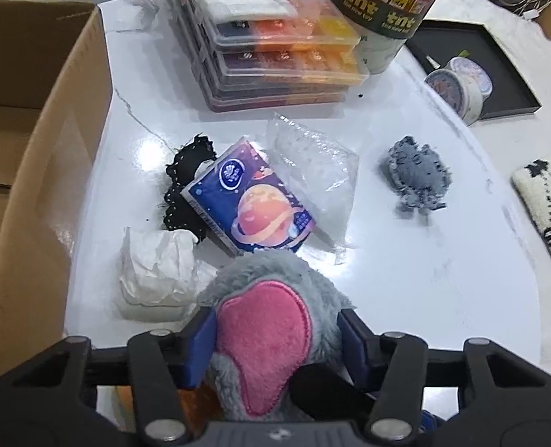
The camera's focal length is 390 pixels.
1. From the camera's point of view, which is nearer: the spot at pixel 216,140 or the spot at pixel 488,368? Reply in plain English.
Between the spot at pixel 488,368 and the spot at pixel 216,140, the nearer to the camera turns out to be the spot at pixel 488,368.
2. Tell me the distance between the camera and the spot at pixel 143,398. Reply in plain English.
The camera is separated from the spot at pixel 143,398 by 2.7 inches.
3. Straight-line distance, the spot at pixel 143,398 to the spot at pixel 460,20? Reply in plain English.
The distance separating the spot at pixel 143,398 and the spot at pixel 460,20 is roughly 57.6 inches.
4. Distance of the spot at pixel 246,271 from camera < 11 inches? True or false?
True
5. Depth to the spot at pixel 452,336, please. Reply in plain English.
The scene depth at the spot at pixel 452,336 is 10.4 inches.
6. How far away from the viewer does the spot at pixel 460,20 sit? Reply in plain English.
From where the picture was taken, the spot at pixel 460,20 is about 44.0 inches away.
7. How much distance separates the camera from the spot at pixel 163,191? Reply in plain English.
The estimated depth of the spot at pixel 163,191 from the camera is 9.8 inches.
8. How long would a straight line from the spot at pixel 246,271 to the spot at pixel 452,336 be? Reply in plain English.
The spot at pixel 452,336 lies at a distance from the spot at pixel 246,271 of about 7.9 inches.
